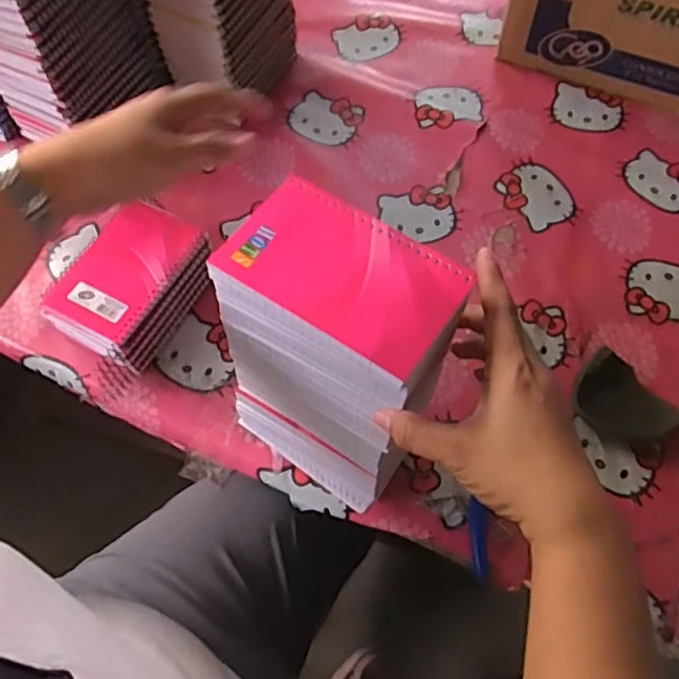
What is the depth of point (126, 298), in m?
0.548
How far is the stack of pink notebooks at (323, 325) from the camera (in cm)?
45.8
